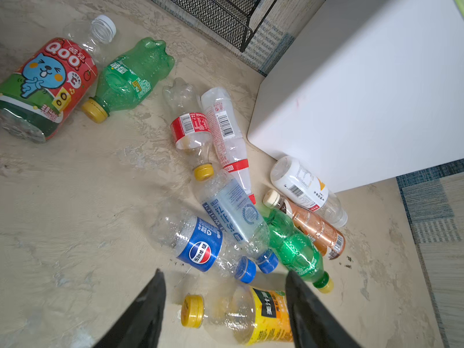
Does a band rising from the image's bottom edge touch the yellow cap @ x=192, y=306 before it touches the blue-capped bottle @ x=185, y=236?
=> yes
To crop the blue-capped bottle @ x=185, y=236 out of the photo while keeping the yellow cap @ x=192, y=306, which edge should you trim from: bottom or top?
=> top
